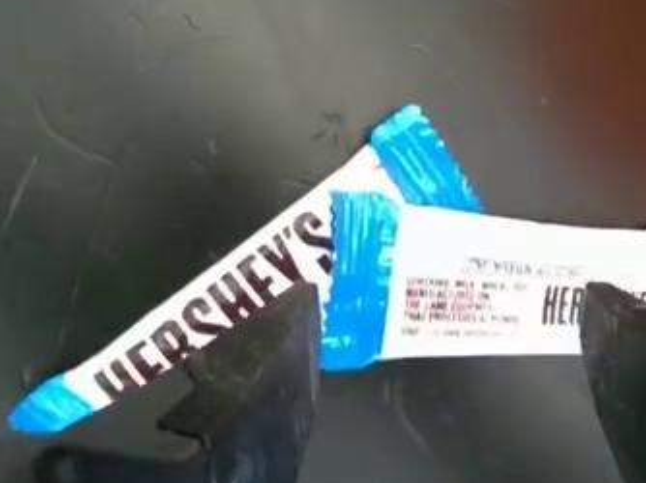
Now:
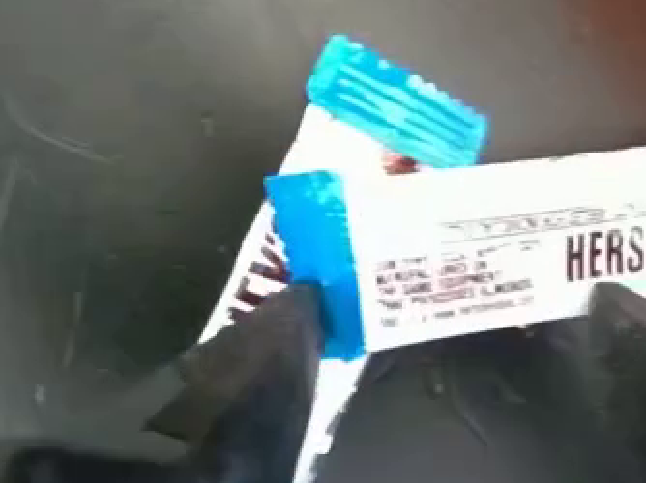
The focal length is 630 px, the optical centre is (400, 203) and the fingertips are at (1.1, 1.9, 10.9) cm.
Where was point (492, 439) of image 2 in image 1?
[430, 450]
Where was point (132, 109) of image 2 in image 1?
[147, 122]
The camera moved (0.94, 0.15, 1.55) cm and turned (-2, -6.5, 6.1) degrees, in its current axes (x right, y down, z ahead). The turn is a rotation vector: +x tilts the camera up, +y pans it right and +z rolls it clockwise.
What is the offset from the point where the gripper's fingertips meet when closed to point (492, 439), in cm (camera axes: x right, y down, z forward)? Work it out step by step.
Same point in image 1: (430, 450)
Lens distortion: small
With the camera's turn undone = (430, 450) rotated by (2, 6.5, -6.1) degrees = (526, 420)
Disparity in x = 526 - 492 = 34 px
Pixels from centre = 526 - 400 = 126 px
Depth = (focal length * move right - pixels from centre * move ahead) / disparity = (630 * 0.94 - 126 * 1.55) / 34 = (592.2 - 195.3) / 34 = 396.9 / 34 = 11.7 cm
Right of the camera = (x - centre x) * depth / focal length = (492 - 400) * 11.7 / 630 = 1.7 cm
Down from the camera = (y - centre y) * depth / focal length = (439 - 203) * 11.7 / 630 = 4.4 cm
Offset = (right, down, depth) - fingertips = (1.7, 4.4, 11.7) - (1.1, 1.9, 10.9) = (0.6, 2.5, 0.8) cm
If I closed now, would that point be between the fingertips? no
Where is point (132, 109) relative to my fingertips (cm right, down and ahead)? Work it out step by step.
Same point in image 1: (147, 122)
Lens distortion: small
With the camera's turn undone = (147, 122) rotated by (2, 6.5, -6.1) degrees = (218, 126)
Disparity in x = 218 - 132 = 86 px
Pixels from centre = 218 - 400 = -182 px
Depth = (focal length * move right - pixels from centre * move ahead) / disparity = (630 * 0.94 - (-182) * 1.55) / 86 = (592.2 - (-282.1)) / 86 = 874.3 / 86 = 10.2 cm
Right of the camera = (x - centre x) * depth / focal length = (132 - 400) * 10.2 / 630 = -4.3 cm
Down from the camera = (y - centre y) * depth / focal length = (109 - 203) * 10.2 / 630 = -1.5 cm
Offset = (right, down, depth) - fingertips = (-4.3, -1.5, 10.2) - (1.1, 1.9, 10.9) = (-5.4, -3.4, -0.7) cm
If I closed now, would that point be between the fingertips? no
